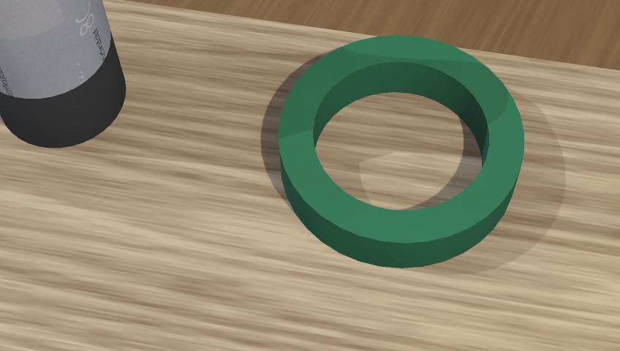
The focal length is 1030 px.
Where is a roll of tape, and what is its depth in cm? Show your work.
Pixel: (420, 77)
Endpoints: (279, 151), (523, 151)
Size in pixels = 523 − 279 = 244 px
Physical size ≈ 10.4 cm
Distance from the camera = focal length × physical size / size in pixels = 1030 × 10.4 / 244 = 43.9 cm
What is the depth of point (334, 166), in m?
0.465
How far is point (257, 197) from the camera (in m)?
0.458
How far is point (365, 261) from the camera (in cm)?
43.9
